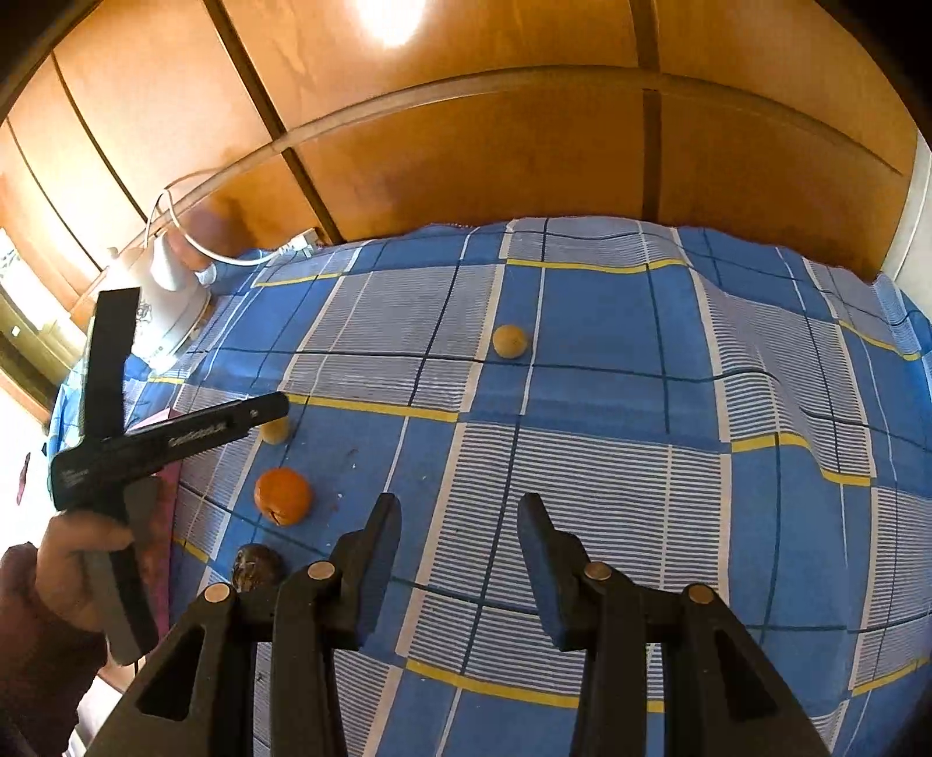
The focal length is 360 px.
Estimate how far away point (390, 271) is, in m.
0.337
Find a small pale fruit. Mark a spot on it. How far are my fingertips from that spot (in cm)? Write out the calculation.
Where the fingertips would meet: pixel (461, 505), depth ≈ 12.9 cm
Small pale fruit: pixel (509, 340), depth ≈ 23.9 cm
Ahead = object depth - fingertip depth = 23.9 - 12.9 = 11.0 cm
Right of the fingertips ≈ 3.4 cm
Down from the fingertips ≈ -8.2 cm
Straight-line distance = sqrt(ahead^2 + right^2 + down^2) = sqrt(11.0^2 + 3.4^2 + (-8.2)^2) = 14.1 cm
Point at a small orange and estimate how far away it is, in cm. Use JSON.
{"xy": [283, 495], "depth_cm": 20.3}
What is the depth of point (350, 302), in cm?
32.9
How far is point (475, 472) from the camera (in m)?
0.213
